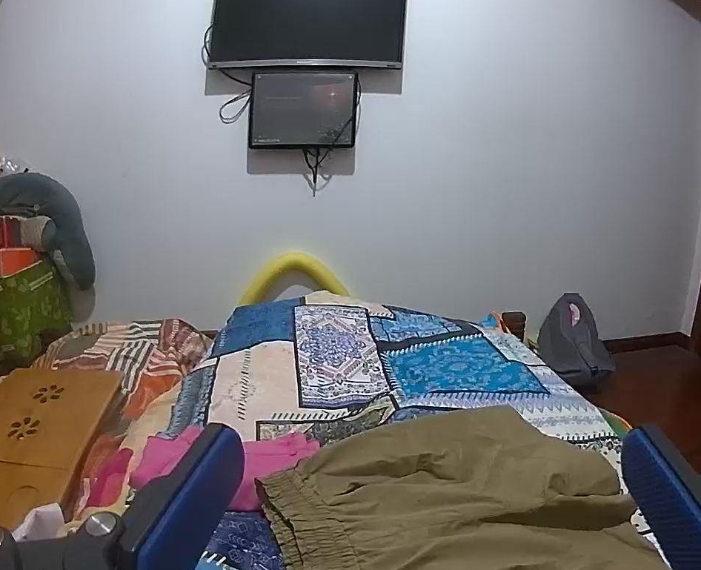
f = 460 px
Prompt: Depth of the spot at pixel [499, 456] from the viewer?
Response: 52.7 cm

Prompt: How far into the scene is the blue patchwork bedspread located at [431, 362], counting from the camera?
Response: 85.5 cm

